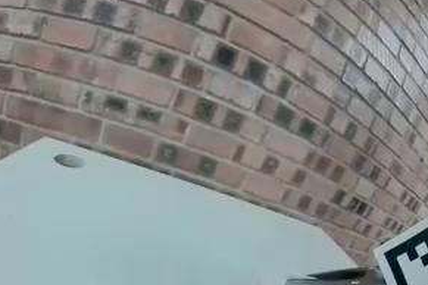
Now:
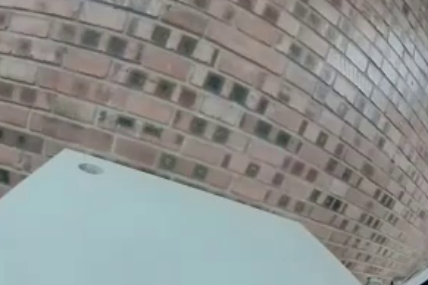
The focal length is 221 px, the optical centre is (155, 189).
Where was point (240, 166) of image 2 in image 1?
[255, 160]
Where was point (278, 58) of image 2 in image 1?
[302, 30]
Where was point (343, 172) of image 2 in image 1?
[371, 171]
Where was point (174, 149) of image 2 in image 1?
[175, 137]
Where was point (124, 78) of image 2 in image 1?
[114, 51]
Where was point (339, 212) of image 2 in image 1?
[363, 216]
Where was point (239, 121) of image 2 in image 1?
[255, 105]
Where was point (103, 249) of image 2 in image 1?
[54, 279]
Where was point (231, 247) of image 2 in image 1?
[245, 268]
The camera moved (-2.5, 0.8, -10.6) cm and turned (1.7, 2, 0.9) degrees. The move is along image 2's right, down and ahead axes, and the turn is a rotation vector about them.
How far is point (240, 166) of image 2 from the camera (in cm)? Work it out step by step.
In image 1: (255, 160)
Lens distortion: too large to triangulate
Estimated depth ≈ 62.8 cm
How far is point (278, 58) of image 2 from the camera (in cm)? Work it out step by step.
In image 1: (302, 30)
Lens distortion: too large to triangulate
Estimated depth ≈ 50.8 cm
